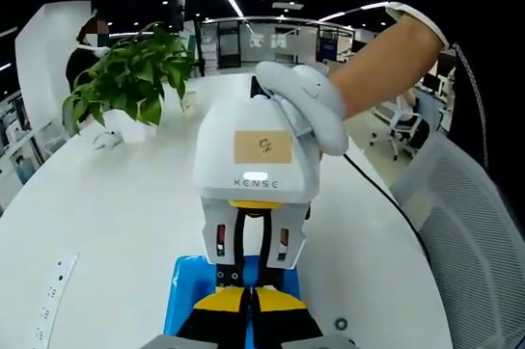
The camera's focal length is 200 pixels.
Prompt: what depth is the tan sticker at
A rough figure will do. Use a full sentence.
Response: The distance between the camera and the tan sticker comes out to 9 centimetres.

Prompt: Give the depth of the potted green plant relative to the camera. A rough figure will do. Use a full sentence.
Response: The estimated depth of the potted green plant from the camera is 35 centimetres.

